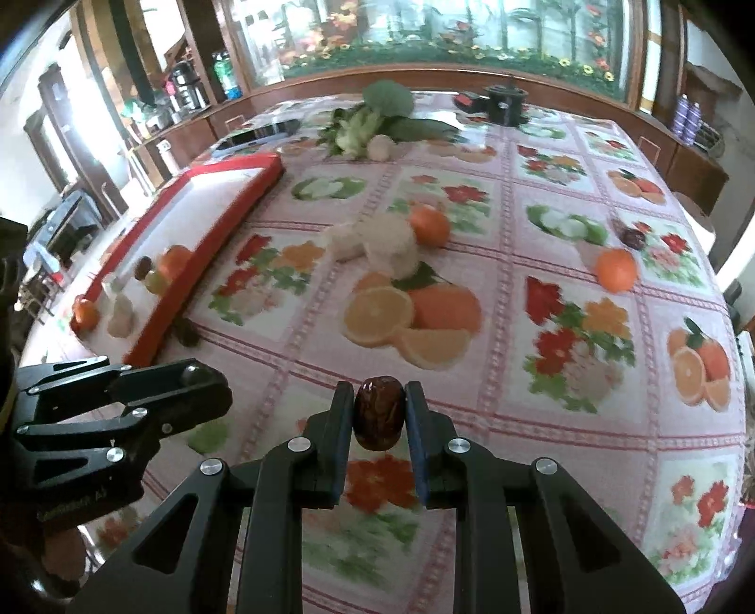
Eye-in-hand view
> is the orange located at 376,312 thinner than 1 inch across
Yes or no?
No.
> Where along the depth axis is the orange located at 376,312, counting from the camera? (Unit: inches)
~7.5 inches.
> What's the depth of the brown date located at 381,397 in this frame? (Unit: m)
~0.111 meters.
